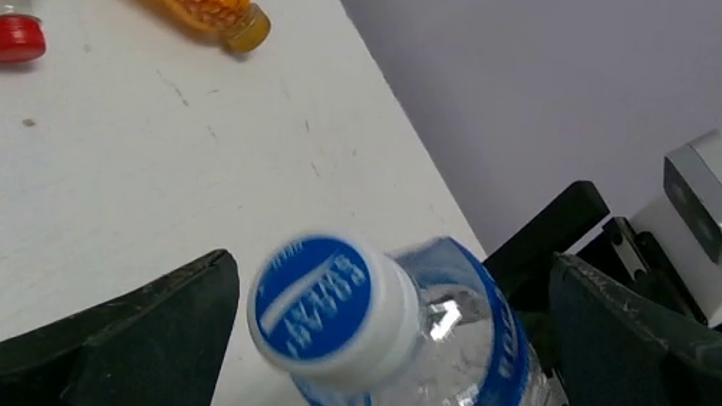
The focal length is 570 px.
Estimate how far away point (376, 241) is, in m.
0.545
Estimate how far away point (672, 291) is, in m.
0.244
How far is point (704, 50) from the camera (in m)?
0.563
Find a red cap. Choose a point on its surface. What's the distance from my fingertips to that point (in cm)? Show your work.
Where the fingertips would meet: at (390, 262), depth ≈ 14.9 cm
Red cap: at (12, 36), depth ≈ 31.6 cm
Ahead = object depth − fingertip depth = 31.6 − 14.9 = 16.7 cm
Right of the fingertips ≈ -22.1 cm
Down from the fingertips ≈ -10.9 cm
Distance = √(ahead² + right² + down²) = √(16.7² + (-22.1)² + (-10.9)²) = 29.8 cm
